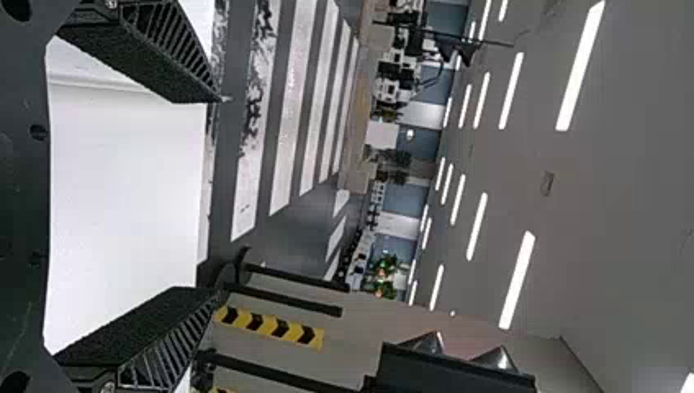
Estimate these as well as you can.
| relative depth the spot at (601, 49) wrt the spot at (174, 200) | 2.7 m |
| relative depth the spot at (324, 248) wrt the spot at (568, 233) | 3.7 m |
| relative depth the spot at (351, 136) wrt the spot at (342, 290) | 4.0 m |
| the spot at (616, 74) camera range | 2.9 m |
| Euclidean the spot at (568, 233)–the spot at (601, 49) | 1.7 m |
| 3D dist the spot at (616, 74) to the spot at (351, 136) | 4.4 m |
